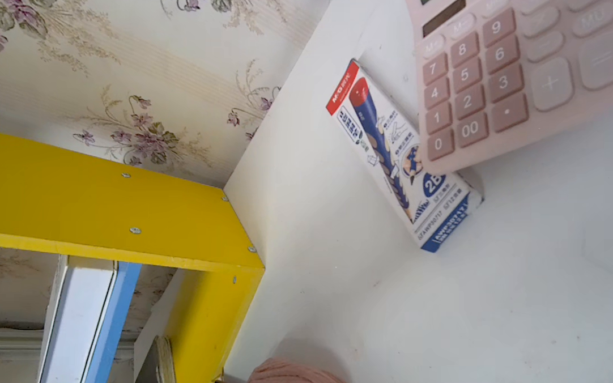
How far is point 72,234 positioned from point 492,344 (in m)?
0.346

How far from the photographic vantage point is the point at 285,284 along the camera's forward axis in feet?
1.293

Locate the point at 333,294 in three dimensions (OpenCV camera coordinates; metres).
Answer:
(0.025, 0.087, 0.331)

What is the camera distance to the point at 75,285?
387 mm

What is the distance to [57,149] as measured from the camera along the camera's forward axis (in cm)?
47.0

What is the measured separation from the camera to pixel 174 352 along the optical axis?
59.2cm

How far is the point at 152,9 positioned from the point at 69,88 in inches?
5.65

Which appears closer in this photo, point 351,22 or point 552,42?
point 552,42

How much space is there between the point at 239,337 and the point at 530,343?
337mm

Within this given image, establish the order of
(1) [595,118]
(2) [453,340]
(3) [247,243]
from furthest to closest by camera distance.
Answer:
(3) [247,243]
(2) [453,340]
(1) [595,118]

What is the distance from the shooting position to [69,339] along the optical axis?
0.416 metres

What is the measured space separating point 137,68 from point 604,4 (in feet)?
1.524

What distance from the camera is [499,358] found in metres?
0.204

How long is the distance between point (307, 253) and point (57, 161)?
0.307 m

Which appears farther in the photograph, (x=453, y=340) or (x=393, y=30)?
(x=393, y=30)

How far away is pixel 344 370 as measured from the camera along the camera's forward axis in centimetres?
29.9

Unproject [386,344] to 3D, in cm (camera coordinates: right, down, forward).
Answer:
(6.0, 10.6, 27.1)

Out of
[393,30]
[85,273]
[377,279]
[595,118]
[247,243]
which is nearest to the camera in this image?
[595,118]

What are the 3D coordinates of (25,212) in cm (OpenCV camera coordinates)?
(-24.7, 1.9, 34.4)

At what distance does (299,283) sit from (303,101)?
19.2 cm

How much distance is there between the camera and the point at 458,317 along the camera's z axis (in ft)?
0.757

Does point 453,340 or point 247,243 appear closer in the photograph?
point 453,340

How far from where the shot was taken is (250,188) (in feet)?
1.676
